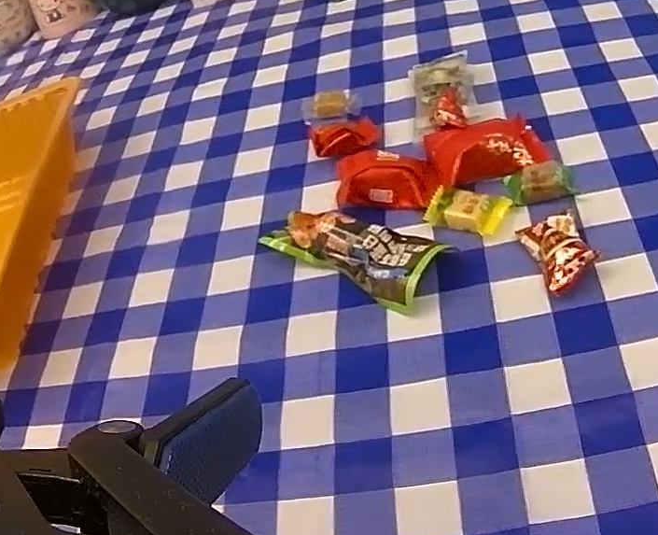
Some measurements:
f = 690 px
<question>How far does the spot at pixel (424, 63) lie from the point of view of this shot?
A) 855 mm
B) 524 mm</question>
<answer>B)</answer>
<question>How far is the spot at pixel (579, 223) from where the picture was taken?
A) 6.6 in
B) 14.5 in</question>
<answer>B)</answer>
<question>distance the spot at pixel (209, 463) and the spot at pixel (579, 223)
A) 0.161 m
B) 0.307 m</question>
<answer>B)</answer>
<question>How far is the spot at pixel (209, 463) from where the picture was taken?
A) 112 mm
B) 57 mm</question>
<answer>A)</answer>
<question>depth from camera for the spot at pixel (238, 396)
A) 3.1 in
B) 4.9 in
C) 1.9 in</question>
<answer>B)</answer>
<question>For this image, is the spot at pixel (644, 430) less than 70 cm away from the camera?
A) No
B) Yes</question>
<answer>B)</answer>
